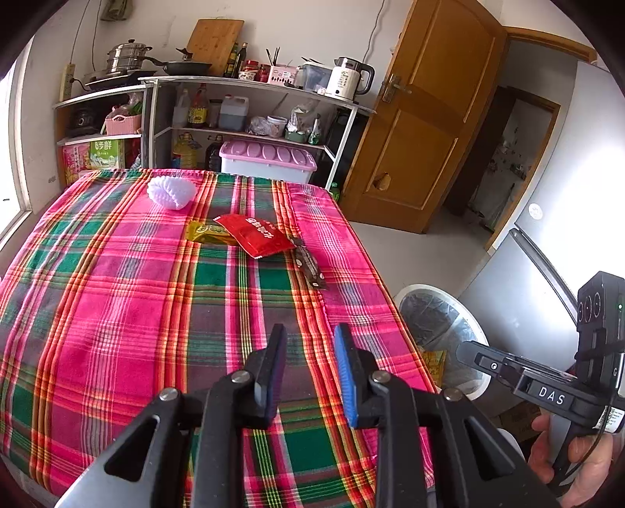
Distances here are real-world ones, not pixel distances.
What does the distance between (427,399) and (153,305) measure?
245mm

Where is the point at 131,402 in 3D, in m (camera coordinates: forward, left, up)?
(0.133, 0.146, -0.110)

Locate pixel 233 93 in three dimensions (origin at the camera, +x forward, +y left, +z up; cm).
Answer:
(111.9, 46.2, 106.2)

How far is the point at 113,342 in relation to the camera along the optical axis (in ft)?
0.534

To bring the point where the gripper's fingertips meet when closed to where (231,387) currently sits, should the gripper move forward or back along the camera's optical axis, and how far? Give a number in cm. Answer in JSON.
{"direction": "back", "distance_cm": 6.1}

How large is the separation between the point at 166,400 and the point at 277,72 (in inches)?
54.35

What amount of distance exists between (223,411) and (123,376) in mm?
169

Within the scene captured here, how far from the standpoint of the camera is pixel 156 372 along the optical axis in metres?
0.162

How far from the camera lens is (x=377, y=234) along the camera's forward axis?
5.057ft

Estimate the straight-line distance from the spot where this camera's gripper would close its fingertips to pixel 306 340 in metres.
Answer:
0.111

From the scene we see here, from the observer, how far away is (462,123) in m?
1.125

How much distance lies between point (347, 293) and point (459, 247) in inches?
82.85

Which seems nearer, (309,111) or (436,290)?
(436,290)

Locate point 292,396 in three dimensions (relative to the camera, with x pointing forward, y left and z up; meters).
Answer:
(0.187, 0.014, -0.111)

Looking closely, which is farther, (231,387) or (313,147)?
(313,147)

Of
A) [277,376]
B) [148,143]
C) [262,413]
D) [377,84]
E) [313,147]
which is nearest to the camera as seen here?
[262,413]

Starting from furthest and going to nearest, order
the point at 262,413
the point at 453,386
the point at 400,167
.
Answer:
1. the point at 400,167
2. the point at 453,386
3. the point at 262,413

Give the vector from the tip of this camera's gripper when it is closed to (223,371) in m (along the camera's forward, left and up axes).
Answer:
(0.056, 0.074, -0.054)

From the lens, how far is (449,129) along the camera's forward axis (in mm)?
1157

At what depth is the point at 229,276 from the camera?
0.269m

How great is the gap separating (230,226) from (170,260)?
88mm

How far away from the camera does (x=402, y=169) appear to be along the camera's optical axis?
52.77 inches

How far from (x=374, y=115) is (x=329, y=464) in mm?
1395

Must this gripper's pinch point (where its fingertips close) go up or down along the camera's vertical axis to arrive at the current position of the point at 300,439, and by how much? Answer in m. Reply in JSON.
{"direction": "down", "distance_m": 0.104}

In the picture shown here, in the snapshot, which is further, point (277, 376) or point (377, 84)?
point (377, 84)

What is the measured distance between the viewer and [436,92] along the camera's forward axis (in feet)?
3.194

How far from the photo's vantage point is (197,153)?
1289mm
